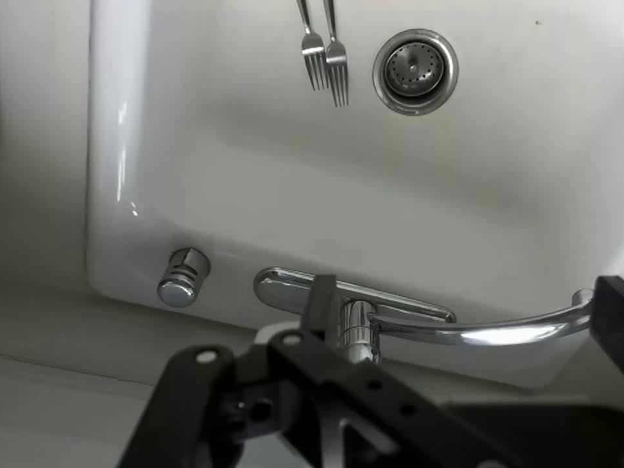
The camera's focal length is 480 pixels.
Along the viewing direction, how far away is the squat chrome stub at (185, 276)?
50.8 cm
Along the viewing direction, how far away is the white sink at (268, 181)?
65.5 cm
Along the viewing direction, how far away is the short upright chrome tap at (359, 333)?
53.6 cm
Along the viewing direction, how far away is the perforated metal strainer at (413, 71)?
63.6 cm
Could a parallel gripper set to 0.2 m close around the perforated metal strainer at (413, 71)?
yes
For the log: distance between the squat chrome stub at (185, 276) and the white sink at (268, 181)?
19.7 cm
